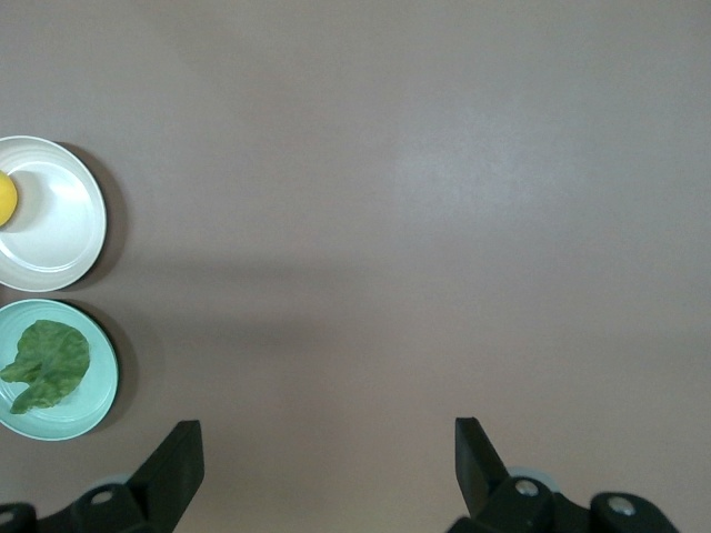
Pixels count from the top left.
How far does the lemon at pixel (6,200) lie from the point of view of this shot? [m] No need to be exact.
0.52 meters
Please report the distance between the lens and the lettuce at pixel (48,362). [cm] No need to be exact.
57 centimeters
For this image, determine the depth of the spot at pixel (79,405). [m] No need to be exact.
0.59 meters
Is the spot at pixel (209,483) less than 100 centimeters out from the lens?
Yes
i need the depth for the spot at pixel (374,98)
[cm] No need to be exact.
53 centimeters
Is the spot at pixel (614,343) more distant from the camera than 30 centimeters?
Yes
